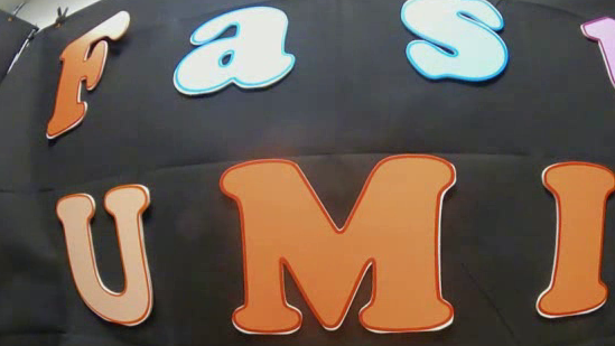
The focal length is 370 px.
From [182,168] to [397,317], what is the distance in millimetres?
430

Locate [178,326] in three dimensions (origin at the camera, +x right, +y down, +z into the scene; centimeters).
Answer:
(-23.2, 28.3, 53.2)

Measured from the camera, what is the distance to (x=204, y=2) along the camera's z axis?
0.647 metres

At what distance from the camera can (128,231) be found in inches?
22.42

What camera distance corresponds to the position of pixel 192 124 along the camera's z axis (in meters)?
0.577

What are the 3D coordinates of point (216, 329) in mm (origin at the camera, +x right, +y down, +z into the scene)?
(-157, 280, 517)

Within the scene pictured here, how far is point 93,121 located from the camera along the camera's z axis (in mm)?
626

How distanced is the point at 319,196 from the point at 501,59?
391mm

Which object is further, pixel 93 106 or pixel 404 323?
pixel 93 106

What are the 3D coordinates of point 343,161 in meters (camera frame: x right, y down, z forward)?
(0.051, -0.019, 0.513)

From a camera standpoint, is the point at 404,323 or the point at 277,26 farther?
the point at 277,26

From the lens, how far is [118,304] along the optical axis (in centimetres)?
56.0

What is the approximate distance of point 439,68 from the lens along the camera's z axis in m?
0.515

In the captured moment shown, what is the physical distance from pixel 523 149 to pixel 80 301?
2.846ft

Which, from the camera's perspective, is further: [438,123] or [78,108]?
[78,108]

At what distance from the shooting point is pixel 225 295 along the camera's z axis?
521 millimetres

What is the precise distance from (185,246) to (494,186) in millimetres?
489

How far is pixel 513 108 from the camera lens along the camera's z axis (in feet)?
1.578

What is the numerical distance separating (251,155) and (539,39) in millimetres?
543

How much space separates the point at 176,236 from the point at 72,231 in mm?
265

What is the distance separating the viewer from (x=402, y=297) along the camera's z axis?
0.460m
